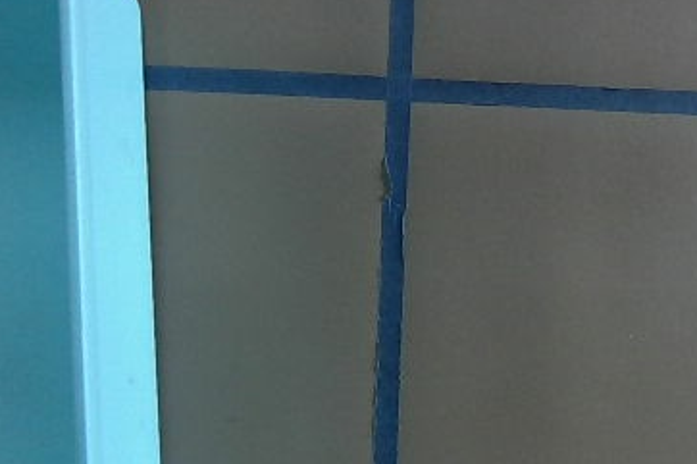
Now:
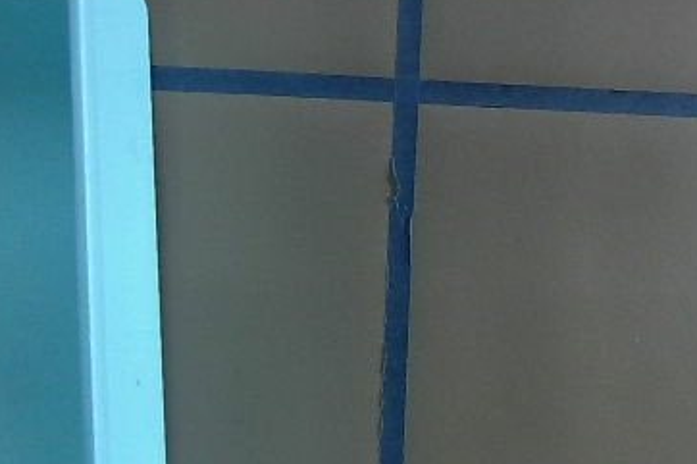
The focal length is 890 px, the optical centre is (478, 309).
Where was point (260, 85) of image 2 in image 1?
[253, 84]
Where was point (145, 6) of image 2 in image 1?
[138, 6]
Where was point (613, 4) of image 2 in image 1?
[604, 2]
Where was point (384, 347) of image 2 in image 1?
[377, 345]
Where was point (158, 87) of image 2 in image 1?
[152, 87]
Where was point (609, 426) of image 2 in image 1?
[602, 422]
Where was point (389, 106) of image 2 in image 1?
[382, 105]
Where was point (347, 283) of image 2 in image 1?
[340, 282]
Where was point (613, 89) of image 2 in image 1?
[604, 87]
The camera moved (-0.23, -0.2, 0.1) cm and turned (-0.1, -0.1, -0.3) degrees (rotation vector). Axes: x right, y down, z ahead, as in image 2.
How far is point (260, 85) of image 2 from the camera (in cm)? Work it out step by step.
Match in image 1: (253, 84)
Lens distortion: small
With the camera's turn undone = (253, 84) rotated by (0.1, 0.1, 0.3) degrees = (256, 81)
Shift in x = 256 - 260 = -4 px, too small to triangulate
Depth ~ 36.7 cm
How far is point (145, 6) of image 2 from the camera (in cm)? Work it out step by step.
Match in image 1: (138, 6)
Lens distortion: small
With the camera's turn undone = (138, 6) rotated by (0.1, 0.1, 0.3) degrees = (141, 3)
Shift in x = 141 - 145 = -4 px, too small to triangulate
Depth ~ 35.6 cm
